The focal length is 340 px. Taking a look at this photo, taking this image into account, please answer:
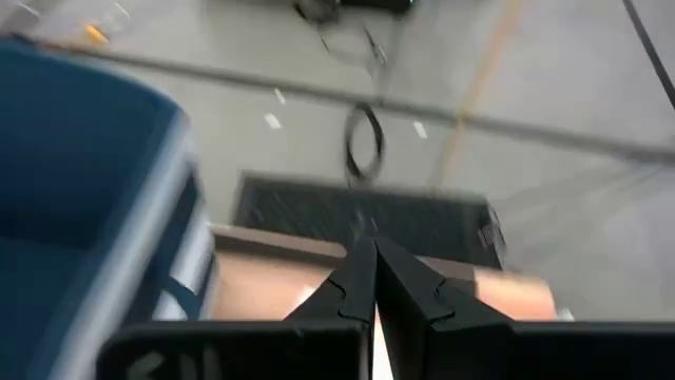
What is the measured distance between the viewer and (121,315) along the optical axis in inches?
6.24

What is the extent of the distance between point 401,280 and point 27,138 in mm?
347

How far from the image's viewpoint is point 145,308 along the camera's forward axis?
17.9cm

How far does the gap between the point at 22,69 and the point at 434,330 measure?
1.016ft

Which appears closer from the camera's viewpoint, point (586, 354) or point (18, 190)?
point (586, 354)

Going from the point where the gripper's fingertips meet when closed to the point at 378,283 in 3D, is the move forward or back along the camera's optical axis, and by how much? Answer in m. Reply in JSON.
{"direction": "back", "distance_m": 0.023}

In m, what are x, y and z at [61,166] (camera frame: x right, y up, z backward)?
(-0.248, 0.023, -0.299)

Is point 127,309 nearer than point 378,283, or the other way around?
point 378,283

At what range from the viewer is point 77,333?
137 mm

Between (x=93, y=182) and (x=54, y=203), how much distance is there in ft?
0.245

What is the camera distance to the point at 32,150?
28.9 centimetres

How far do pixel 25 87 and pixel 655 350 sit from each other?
34.2cm

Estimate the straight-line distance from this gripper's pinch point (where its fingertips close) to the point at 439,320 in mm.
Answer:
53

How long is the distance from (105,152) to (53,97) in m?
0.050

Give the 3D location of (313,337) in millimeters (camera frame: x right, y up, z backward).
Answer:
(-3, -15, -34)

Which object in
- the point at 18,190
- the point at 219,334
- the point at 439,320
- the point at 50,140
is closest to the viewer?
the point at 219,334

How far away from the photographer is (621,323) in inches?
1.37

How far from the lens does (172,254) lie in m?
0.205

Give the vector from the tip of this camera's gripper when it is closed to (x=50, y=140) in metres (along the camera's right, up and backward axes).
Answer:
(-0.250, 0.061, -0.169)

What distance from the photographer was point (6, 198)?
0.339 metres

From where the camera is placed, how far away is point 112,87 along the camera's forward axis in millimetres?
225

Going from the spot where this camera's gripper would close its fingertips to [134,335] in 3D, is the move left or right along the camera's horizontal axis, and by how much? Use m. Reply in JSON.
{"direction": "left", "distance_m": 0.031}

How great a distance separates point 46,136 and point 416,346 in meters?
0.337

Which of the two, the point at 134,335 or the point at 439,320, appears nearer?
the point at 134,335

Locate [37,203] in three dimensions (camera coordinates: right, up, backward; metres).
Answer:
(-0.307, -0.012, -0.341)

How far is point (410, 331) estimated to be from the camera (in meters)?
0.067

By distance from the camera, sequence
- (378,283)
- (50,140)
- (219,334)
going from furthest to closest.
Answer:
(50,140) → (378,283) → (219,334)
